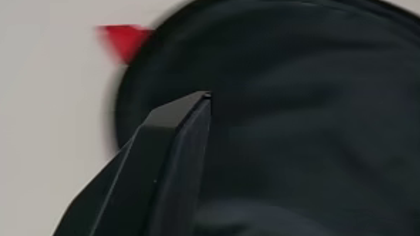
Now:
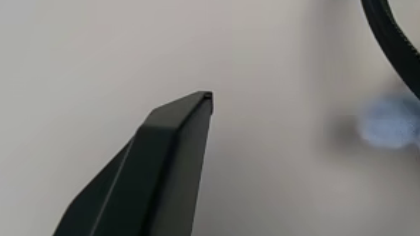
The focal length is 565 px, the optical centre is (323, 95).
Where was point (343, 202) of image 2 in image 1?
out of view
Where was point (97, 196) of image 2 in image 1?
on the gripper
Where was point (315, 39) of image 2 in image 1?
out of view
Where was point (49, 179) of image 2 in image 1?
out of view
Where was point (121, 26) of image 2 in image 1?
out of view
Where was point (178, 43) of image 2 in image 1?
out of view
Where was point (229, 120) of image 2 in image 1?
out of view
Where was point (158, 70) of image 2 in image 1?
out of view
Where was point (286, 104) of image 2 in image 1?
out of view
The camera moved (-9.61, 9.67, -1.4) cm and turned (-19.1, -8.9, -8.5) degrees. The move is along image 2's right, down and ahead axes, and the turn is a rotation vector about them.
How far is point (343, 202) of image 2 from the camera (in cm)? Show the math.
In image 1: out of view, so can't triangulate
Depth ≈ 20.0 cm
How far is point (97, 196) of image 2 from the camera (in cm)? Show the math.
In image 1: it moves with the camera, so can't triangulate
Depth ≈ 8.7 cm
